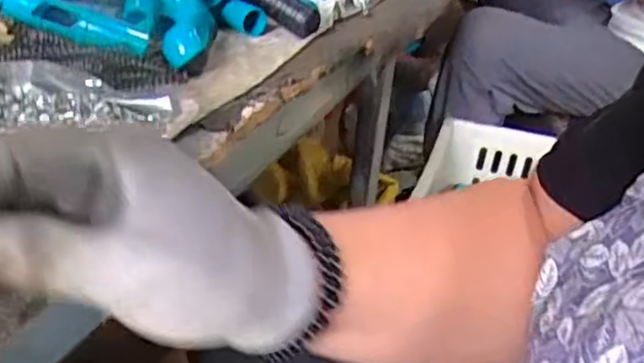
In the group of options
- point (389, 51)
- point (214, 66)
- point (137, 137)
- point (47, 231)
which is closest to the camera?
point (47, 231)

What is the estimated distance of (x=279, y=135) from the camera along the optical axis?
585mm

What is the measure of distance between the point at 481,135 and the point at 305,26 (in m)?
0.626

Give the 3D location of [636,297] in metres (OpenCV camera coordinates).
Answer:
(0.099, 0.037, 0.219)

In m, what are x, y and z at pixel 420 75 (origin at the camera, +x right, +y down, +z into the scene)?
(0.247, -0.269, 1.717)

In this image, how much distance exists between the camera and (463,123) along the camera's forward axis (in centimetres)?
121.7

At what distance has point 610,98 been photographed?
123.5 cm

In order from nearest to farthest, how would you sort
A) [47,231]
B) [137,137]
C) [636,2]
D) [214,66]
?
[47,231] < [137,137] < [214,66] < [636,2]

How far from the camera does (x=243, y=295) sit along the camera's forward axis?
247mm

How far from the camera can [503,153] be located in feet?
4.088

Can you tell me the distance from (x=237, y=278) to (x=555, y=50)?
1.120 meters

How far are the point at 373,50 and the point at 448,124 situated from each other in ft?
1.660

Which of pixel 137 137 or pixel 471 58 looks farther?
pixel 471 58

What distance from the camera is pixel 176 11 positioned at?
2.055ft

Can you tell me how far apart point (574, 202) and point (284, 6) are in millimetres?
414

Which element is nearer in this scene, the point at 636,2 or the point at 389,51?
the point at 389,51

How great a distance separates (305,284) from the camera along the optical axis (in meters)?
0.267

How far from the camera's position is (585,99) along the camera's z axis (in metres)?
1.239

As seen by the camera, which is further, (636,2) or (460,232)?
(636,2)

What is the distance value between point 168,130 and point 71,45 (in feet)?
0.591

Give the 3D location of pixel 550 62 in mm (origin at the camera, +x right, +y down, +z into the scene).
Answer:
(405, -212, 1231)

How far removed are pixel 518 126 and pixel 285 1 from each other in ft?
2.275

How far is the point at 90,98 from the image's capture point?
18.50 inches
